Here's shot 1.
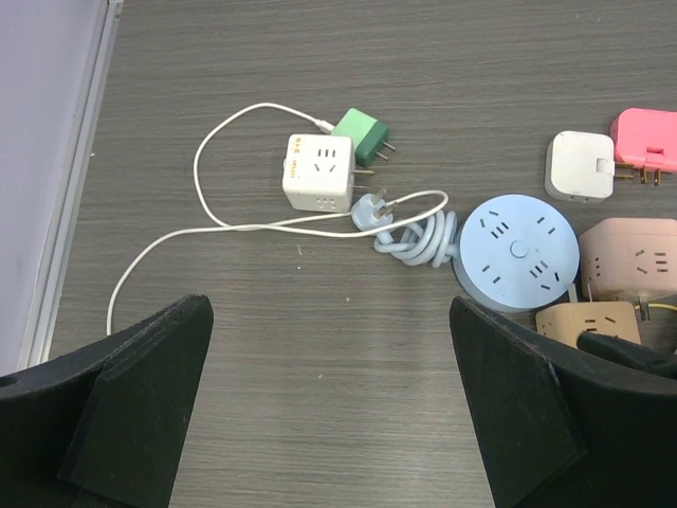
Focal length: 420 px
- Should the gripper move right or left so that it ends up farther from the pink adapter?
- Left.
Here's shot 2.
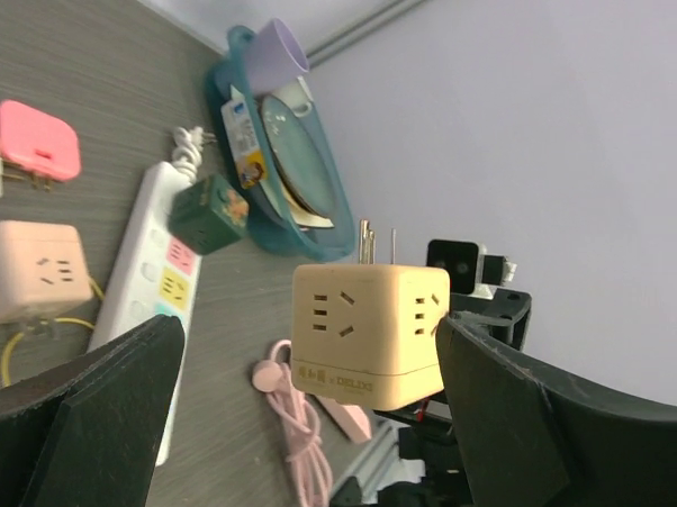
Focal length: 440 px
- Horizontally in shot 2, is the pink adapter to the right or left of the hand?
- Left.
